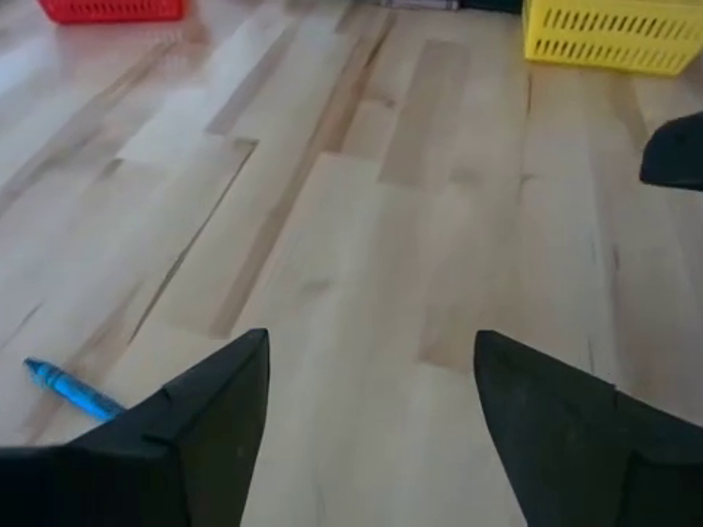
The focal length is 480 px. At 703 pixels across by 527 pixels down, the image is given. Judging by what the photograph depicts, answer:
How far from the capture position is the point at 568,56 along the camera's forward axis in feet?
1.333

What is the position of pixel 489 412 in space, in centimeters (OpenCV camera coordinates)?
(2.9, 3.1, 9.9)

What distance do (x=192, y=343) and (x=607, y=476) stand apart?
0.189 metres

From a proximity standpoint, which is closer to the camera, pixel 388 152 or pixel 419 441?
pixel 419 441

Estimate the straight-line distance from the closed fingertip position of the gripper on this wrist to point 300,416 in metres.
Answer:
0.102

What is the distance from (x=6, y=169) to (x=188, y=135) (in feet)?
0.388

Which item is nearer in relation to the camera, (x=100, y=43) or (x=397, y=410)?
(x=397, y=410)

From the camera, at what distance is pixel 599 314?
0.240 m

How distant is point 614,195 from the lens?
0.302m

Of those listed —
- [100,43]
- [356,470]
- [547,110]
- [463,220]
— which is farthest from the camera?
[100,43]

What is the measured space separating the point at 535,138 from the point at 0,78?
424 millimetres

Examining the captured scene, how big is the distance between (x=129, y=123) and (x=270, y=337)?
21.6 cm

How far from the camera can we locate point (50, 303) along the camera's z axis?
0.230 m

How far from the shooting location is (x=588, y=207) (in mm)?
294

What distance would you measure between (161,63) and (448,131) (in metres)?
0.249

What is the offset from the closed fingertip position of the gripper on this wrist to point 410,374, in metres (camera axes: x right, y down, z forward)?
(0.021, 0.029, 0.104)

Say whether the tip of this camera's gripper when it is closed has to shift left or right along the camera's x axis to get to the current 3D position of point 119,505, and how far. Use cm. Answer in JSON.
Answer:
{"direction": "left", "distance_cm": 2.7}

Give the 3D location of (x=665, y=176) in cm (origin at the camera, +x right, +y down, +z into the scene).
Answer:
(12.7, -3.5, 19.6)

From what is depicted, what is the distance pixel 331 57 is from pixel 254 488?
35.3cm

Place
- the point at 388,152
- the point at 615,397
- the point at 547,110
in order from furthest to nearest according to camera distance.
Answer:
the point at 547,110
the point at 388,152
the point at 615,397

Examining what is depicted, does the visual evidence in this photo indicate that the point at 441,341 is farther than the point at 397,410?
Yes

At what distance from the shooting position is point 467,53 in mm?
424

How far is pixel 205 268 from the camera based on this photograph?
0.818ft

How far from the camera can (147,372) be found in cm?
20.8

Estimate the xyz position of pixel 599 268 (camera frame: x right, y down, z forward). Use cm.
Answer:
(13.4, 0.3, 26.1)

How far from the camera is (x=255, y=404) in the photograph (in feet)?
0.294

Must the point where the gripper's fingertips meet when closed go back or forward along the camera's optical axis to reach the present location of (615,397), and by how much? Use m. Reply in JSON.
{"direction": "back", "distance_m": 0.035}
